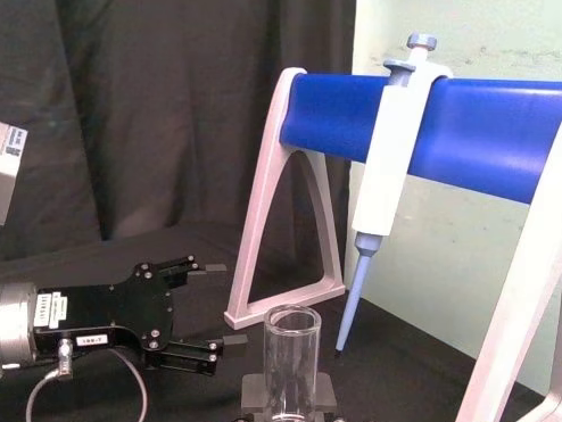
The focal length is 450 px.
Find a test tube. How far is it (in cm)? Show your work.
Position in the image: (291, 324)
Opposite edges: (266, 391), (314, 391)
Apparent size = 314 − 266 = 48 px
Physical size ≈ 1.5 cm
Depth = focal length × physical size ÷ apparent size = 450 × 1.5 ÷ 48 = 14.1 cm
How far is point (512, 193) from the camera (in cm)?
26.5
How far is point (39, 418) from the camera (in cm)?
38.3
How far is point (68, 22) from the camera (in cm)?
62.0
